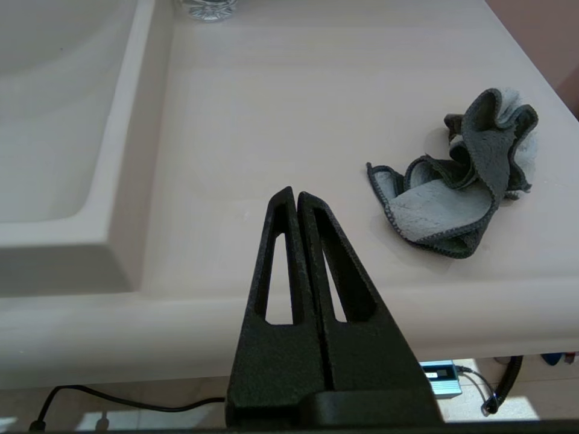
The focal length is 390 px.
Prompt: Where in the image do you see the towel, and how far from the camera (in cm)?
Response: x=456, y=186, 27 centimetres

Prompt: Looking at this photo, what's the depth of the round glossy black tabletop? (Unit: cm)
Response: Not visible

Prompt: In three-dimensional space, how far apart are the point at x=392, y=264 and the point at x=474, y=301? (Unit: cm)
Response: ~6 centimetres

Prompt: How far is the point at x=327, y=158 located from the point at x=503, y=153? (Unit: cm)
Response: ~13 centimetres

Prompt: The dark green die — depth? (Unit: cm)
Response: Dark green die not visible

